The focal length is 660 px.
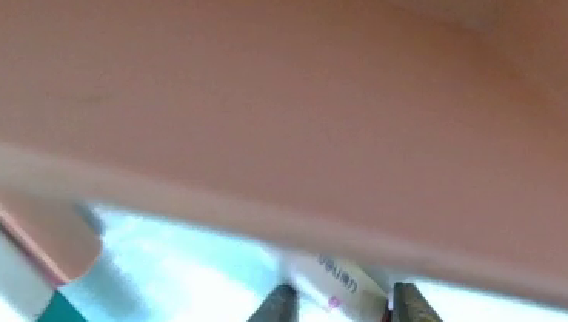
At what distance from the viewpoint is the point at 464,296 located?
153mm

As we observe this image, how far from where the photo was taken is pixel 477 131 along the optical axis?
68 millimetres

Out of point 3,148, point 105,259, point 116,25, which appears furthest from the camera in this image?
point 105,259

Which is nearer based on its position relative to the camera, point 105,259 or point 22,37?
point 22,37

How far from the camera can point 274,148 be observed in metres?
0.048

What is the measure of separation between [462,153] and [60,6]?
38 mm

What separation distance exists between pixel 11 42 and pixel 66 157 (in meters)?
0.017

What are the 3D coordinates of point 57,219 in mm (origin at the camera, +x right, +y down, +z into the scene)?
(-42, 11, 128)

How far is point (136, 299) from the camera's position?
5.72 inches

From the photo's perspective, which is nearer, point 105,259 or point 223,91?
point 223,91

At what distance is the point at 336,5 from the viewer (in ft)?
0.335

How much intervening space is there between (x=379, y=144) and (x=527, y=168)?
0.66 inches

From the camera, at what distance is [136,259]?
141 millimetres

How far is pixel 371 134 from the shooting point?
5.7cm

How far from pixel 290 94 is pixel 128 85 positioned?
1.5 cm

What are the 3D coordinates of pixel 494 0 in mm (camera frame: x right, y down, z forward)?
(38, -29, 119)

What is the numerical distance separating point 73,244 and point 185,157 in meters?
0.095

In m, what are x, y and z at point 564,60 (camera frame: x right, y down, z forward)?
(0.041, -0.015, 0.095)

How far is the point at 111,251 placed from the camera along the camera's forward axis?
0.140m

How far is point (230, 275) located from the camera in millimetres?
145

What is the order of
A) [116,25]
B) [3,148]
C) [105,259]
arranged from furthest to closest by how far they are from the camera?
1. [105,259]
2. [116,25]
3. [3,148]
